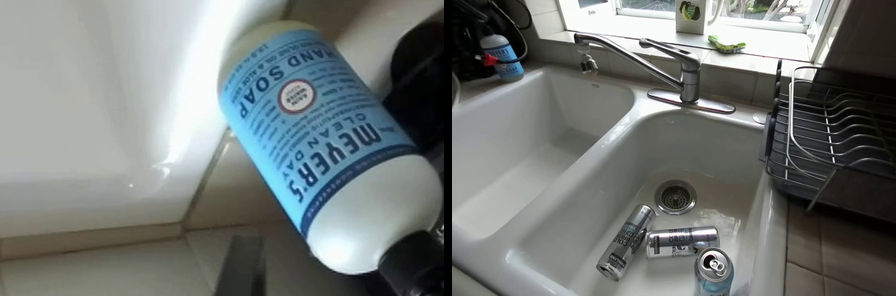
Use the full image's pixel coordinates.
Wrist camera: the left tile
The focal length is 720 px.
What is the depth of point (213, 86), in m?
0.374
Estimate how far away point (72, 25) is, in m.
0.473
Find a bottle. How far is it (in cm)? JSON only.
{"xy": [323, 140], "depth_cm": 31.2}
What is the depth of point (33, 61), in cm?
44.2
